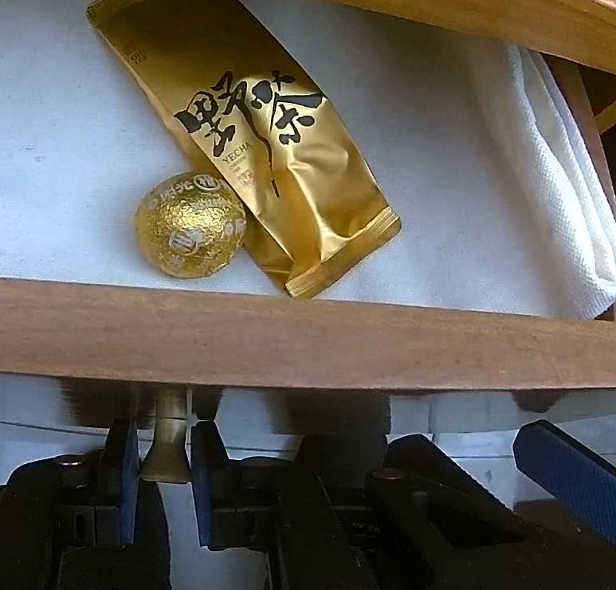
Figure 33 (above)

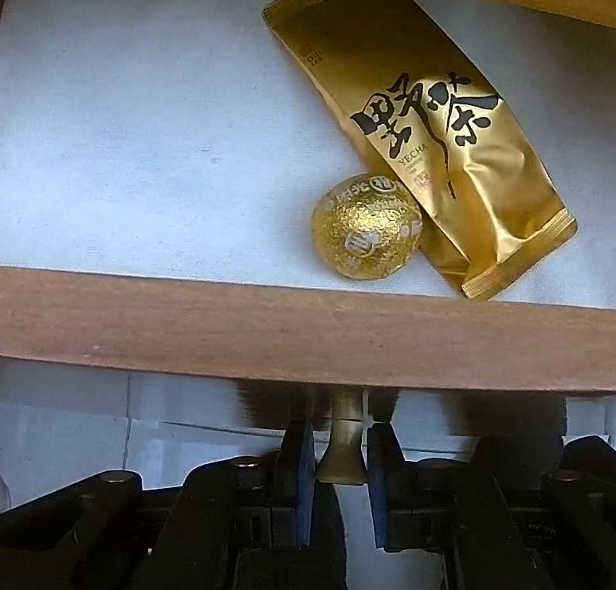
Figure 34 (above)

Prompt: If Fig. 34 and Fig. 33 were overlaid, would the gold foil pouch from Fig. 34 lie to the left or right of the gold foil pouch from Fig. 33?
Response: Right

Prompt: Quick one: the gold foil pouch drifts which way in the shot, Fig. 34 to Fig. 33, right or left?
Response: Left

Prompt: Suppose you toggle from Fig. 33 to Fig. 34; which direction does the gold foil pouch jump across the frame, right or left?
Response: Right

